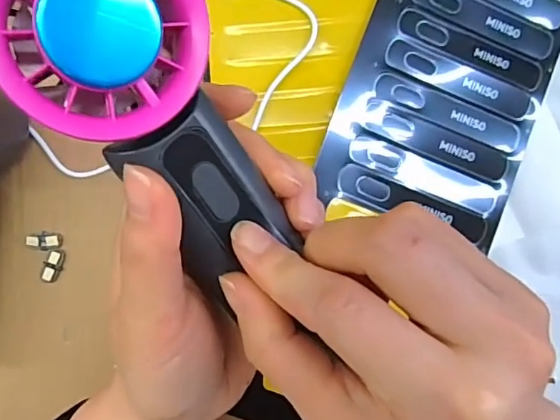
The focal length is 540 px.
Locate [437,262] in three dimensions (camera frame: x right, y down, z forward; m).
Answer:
(0.042, 0.014, 0.147)

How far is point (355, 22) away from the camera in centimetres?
31.0

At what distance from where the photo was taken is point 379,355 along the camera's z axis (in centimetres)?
14.0

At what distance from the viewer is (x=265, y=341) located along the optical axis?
16.2 centimetres

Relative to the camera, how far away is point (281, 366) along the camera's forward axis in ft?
0.535

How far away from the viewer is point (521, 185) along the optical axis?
0.334m

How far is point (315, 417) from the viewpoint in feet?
0.545

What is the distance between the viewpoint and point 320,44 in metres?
0.314

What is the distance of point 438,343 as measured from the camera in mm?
140

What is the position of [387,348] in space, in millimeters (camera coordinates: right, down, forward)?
(27, 35, 139)

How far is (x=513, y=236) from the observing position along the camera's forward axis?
1.108 ft
